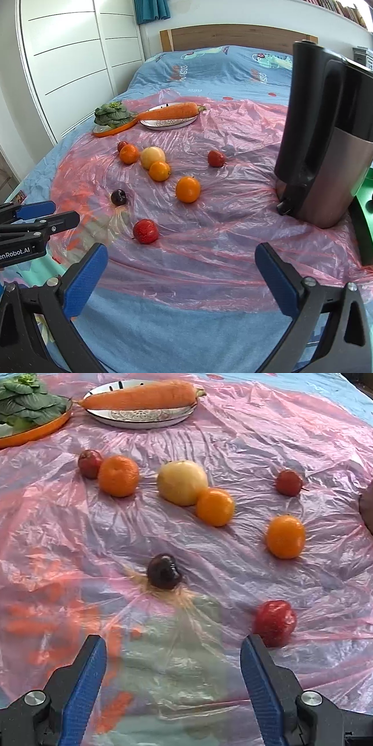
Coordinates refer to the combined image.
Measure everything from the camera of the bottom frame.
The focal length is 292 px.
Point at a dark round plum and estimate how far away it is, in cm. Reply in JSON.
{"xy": [164, 571], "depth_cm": 23.1}
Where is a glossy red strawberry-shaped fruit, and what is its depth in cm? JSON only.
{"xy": [274, 622], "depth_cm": 20.2}
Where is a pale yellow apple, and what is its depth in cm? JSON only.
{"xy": [182, 482], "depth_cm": 28.0}
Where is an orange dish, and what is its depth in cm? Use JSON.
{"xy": [27, 433], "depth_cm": 35.1}
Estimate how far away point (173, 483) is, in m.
0.28
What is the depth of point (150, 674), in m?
0.19
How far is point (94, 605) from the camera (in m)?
0.22
